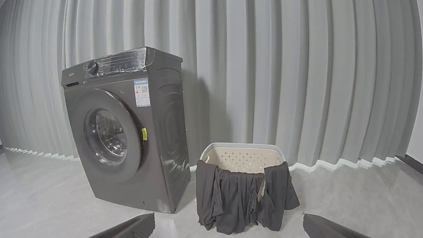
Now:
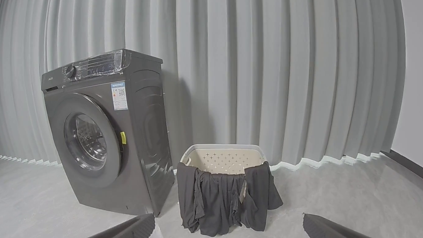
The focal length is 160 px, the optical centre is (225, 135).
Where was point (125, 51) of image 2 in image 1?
[148, 49]
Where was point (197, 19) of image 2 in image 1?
[216, 19]
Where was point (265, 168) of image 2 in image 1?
[284, 168]
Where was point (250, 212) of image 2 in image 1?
[268, 212]
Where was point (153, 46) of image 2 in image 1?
[173, 45]
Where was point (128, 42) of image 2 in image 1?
[148, 40]
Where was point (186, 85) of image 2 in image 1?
[205, 84]
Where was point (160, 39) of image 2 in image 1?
[179, 38]
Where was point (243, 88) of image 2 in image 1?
[261, 88]
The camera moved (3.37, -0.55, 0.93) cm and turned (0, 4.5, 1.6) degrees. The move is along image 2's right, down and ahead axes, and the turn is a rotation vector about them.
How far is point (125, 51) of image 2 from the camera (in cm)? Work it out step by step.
In image 1: (148, 49)
Lens distortion: too large to triangulate
Depth ≈ 51.5 cm
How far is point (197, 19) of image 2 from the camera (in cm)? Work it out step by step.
In image 1: (216, 19)
Lens distortion: too large to triangulate
Depth ≈ 93.5 cm
